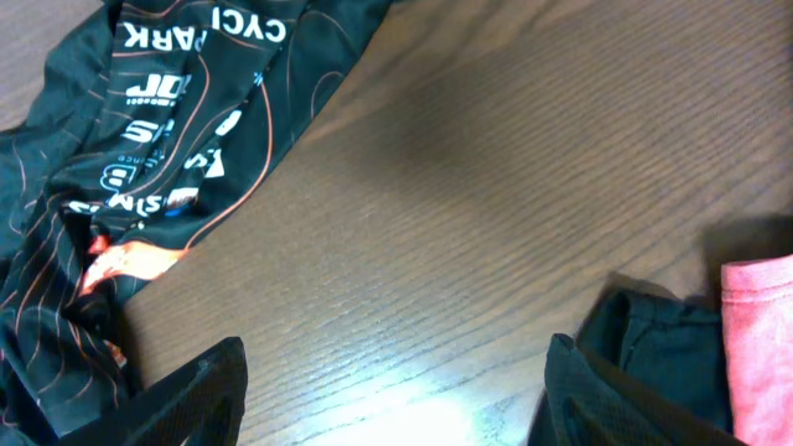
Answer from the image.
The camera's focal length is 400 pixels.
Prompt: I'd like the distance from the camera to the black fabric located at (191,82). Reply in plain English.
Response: About 23.9 centimetres.

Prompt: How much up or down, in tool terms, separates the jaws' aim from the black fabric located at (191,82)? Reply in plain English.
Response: About 4.8 centimetres up.

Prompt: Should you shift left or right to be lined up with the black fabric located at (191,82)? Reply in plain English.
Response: My answer: left.

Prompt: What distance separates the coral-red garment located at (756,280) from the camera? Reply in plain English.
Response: I'd estimate 18.5 centimetres.

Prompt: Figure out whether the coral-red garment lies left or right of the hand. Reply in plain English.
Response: My answer: right.

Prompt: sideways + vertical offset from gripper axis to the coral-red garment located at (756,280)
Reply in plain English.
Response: Shift 16.9 centimetres right and 3.1 centimetres down.

